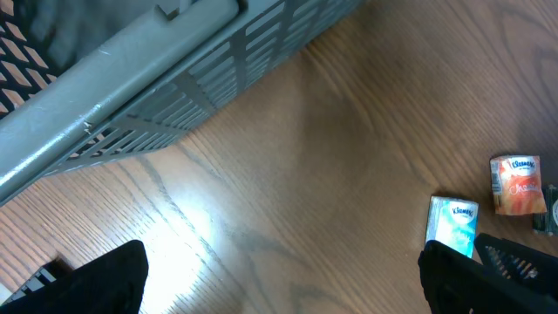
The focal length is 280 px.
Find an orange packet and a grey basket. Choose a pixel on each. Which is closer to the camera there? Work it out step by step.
Orange packet: at (516, 169), depth ≈ 35.5 cm
Grey basket: at (98, 130), depth ≈ 12.2 cm
Depths: 12.2 < 35.5
Closer: grey basket
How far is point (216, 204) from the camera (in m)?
0.349
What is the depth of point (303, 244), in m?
0.358
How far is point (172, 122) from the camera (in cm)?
22.5
